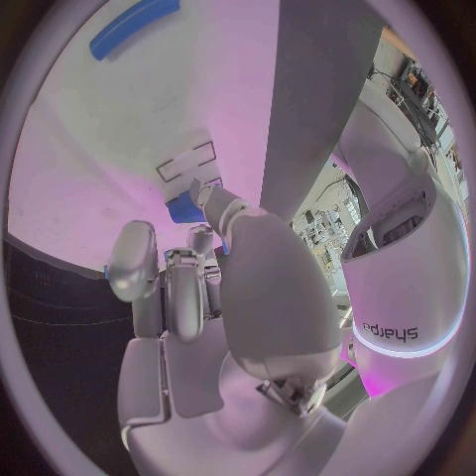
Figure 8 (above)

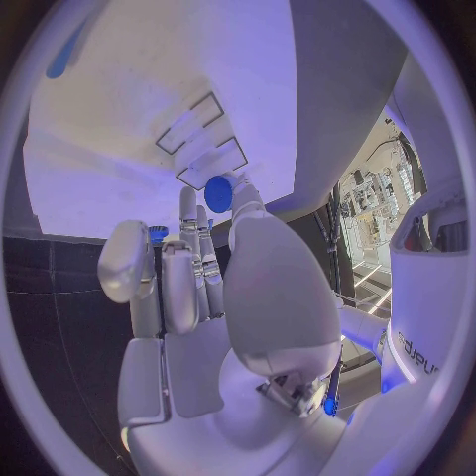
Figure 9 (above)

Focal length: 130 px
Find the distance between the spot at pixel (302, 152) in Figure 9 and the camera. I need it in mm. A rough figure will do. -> 161 mm.
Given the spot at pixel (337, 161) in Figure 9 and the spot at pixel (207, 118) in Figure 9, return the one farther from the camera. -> The spot at pixel (337, 161) in Figure 9.
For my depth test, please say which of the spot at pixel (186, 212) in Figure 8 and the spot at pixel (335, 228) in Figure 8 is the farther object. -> The spot at pixel (335, 228) in Figure 8.
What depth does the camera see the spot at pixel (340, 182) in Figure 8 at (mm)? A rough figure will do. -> 1784 mm.
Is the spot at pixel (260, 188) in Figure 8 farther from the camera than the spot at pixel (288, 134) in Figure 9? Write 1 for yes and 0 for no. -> 1
